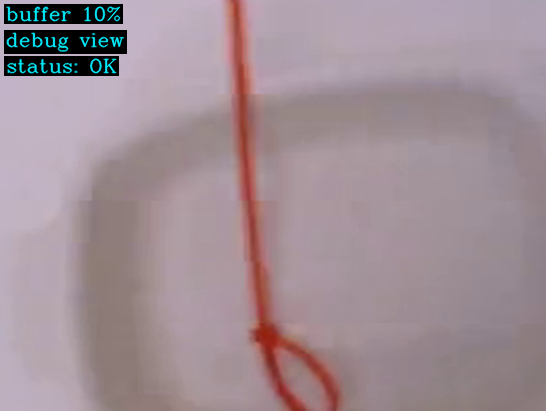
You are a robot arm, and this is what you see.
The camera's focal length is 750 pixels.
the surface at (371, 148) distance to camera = 29.9 cm
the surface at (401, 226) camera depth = 29.2 cm
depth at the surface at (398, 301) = 28.8 cm
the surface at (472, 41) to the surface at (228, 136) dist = 10.4 cm
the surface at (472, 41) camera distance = 29.9 cm
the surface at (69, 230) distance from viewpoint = 28.8 cm
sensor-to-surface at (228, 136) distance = 31.4 cm
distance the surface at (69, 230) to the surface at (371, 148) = 12.1 cm
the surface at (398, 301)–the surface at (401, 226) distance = 2.9 cm
